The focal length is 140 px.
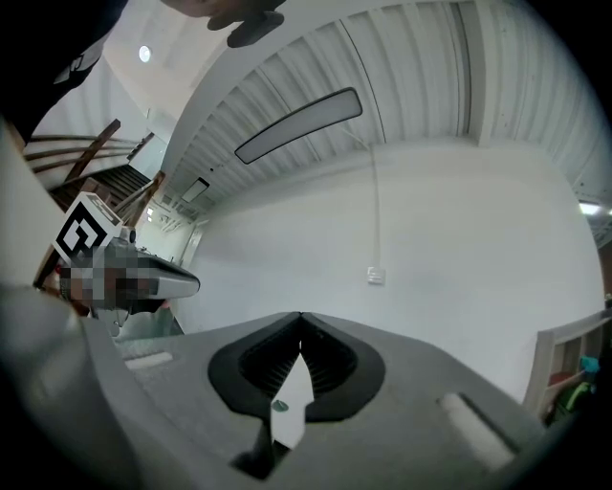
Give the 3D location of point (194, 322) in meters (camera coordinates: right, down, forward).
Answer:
(-1.452, 1.057, 1.497)

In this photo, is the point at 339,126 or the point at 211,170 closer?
the point at 339,126

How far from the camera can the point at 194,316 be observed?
5.107 feet

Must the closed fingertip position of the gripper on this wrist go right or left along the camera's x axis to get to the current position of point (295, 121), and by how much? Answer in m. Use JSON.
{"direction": "left", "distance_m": 0.059}

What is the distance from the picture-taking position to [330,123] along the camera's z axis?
31.60 inches

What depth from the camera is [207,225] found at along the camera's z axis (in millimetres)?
2546

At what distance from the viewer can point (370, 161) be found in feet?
3.58

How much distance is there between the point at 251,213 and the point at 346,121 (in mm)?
1431

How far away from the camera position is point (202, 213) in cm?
313.0

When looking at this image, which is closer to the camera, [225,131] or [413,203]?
[413,203]

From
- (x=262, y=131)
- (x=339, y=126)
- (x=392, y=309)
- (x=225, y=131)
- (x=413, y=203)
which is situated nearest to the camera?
(x=392, y=309)

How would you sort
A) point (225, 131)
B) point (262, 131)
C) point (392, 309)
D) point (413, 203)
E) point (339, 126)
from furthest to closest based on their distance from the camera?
point (225, 131), point (339, 126), point (262, 131), point (413, 203), point (392, 309)

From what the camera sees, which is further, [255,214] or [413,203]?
[255,214]

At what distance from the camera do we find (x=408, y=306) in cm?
59.1

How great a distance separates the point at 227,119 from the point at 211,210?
214.9 centimetres

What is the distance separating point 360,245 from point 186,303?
2.58 m

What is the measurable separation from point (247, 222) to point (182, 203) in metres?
2.53

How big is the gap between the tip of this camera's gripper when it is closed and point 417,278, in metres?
0.79

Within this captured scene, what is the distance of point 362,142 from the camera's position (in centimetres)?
114.8

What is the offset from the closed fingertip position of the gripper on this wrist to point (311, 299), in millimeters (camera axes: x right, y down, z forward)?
(50, 304, 780)

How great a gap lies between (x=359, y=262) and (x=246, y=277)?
1014mm

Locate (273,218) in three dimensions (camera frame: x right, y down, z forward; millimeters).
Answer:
(-310, -249, 1439)

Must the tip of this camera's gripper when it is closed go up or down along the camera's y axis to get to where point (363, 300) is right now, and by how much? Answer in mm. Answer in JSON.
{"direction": "down", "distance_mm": 262}

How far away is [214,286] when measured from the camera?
1.54m

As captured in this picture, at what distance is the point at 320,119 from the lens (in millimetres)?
784

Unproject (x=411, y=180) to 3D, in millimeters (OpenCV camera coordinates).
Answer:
(751, -440, 831)

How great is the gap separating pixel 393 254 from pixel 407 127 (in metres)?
1.14
